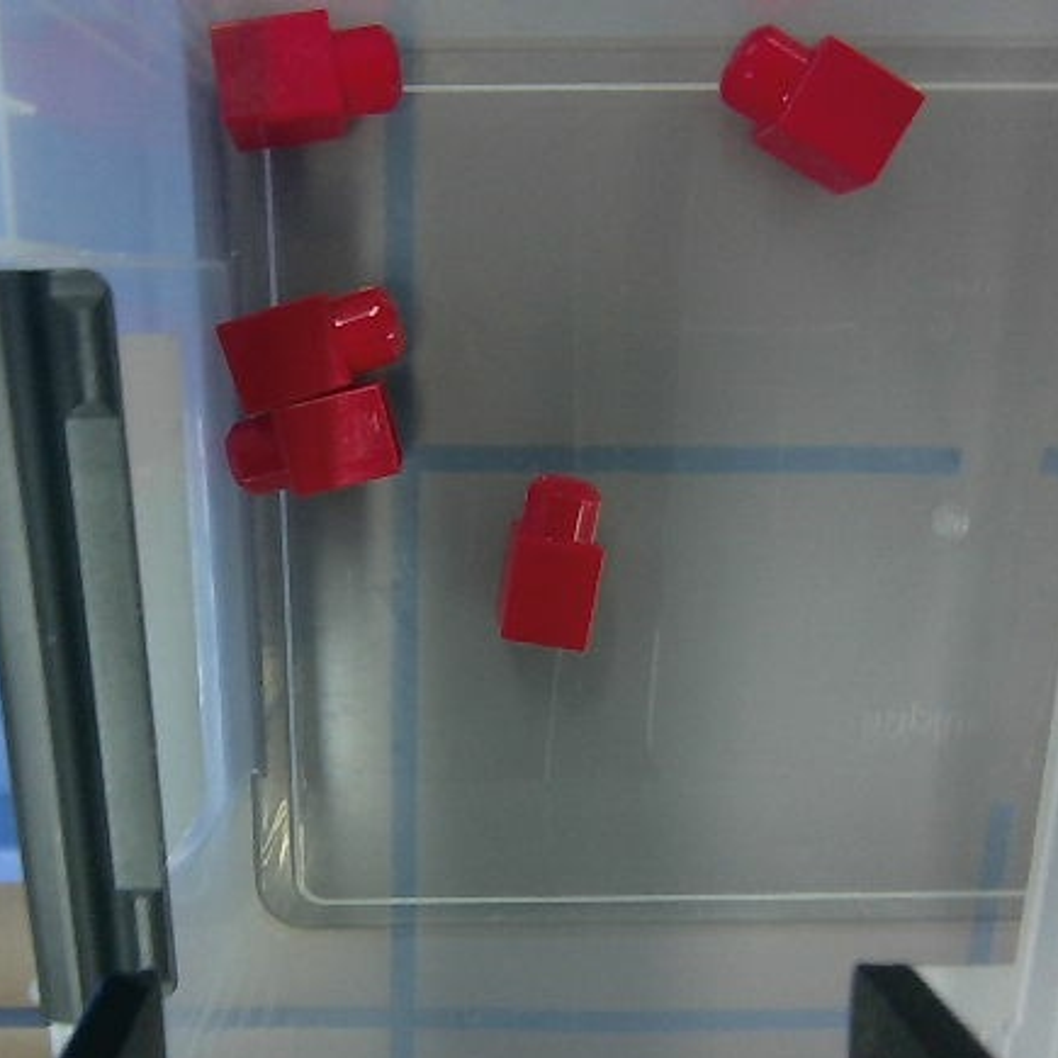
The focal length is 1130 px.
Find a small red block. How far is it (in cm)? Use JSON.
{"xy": [295, 79], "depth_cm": 35.1}
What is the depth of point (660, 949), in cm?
46.2
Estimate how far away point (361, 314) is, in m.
0.371
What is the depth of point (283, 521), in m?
0.419
